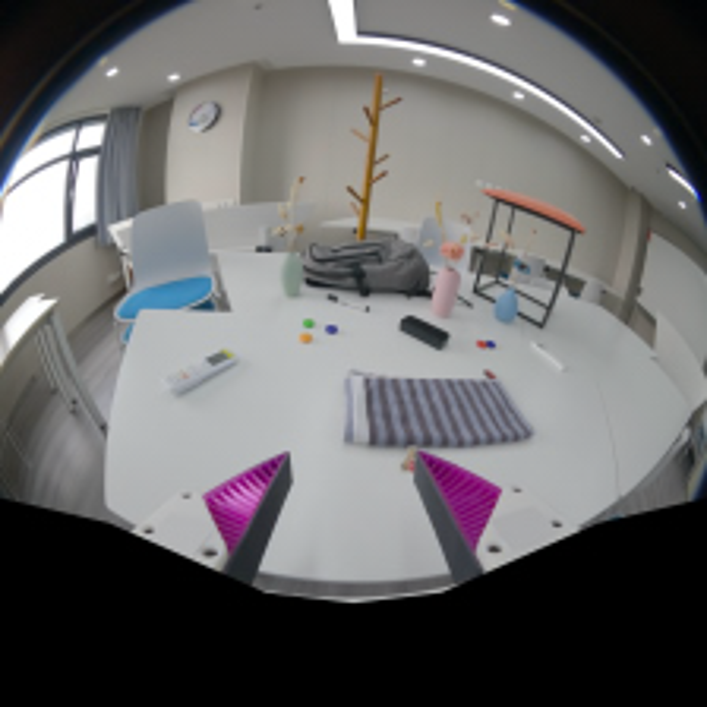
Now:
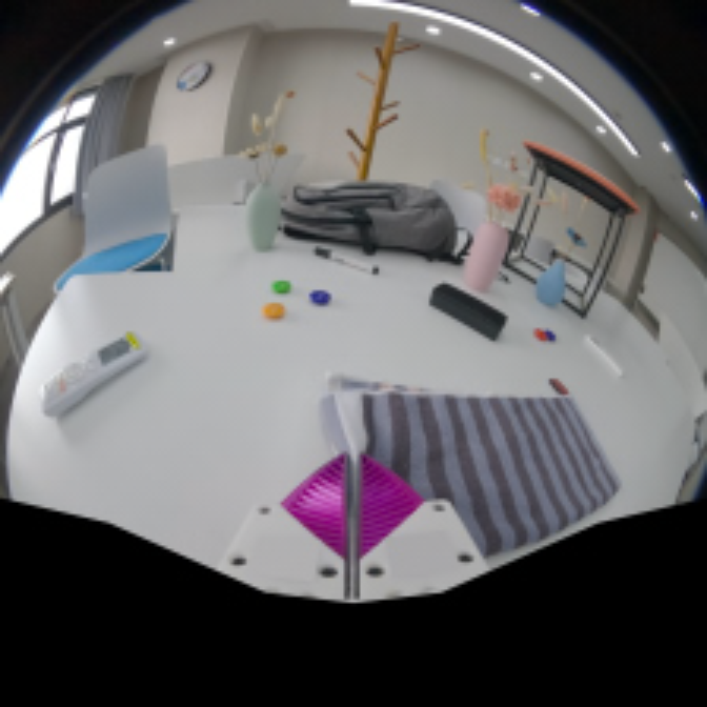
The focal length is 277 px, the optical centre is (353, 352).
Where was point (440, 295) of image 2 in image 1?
[406, 323]
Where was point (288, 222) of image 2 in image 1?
[308, 275]
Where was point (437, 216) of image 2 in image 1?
[412, 264]
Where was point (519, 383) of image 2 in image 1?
[450, 373]
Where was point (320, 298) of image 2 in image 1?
[332, 329]
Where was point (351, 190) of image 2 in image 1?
[351, 250]
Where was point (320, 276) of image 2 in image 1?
[332, 314]
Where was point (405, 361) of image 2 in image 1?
[378, 362]
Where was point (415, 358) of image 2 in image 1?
[384, 360]
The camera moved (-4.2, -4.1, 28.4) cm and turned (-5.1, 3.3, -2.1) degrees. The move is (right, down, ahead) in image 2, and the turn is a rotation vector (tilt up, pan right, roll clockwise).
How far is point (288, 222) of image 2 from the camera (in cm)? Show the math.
Same point in image 1: (308, 275)
Lens distortion: too large to triangulate
Estimated depth ≈ 58.4 cm
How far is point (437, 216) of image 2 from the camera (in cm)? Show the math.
Same point in image 1: (412, 264)
Lens distortion: too large to triangulate
Estimated depth ≈ 58.7 cm
